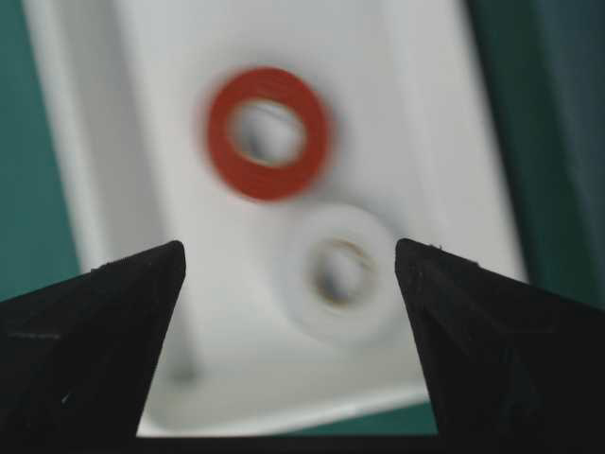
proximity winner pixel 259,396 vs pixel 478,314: pixel 478,314
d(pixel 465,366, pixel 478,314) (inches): 1.1
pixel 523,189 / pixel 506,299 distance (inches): 11.3
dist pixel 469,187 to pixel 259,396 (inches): 6.4
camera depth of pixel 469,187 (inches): 13.5
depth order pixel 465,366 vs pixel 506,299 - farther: pixel 465,366
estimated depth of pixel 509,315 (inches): 3.8
